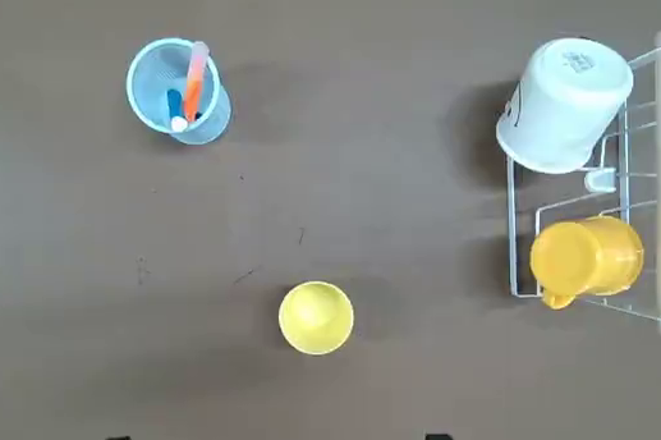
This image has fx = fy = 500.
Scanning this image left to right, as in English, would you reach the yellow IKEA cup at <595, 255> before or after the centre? after
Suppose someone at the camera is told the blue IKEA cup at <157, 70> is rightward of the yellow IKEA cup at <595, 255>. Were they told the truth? no
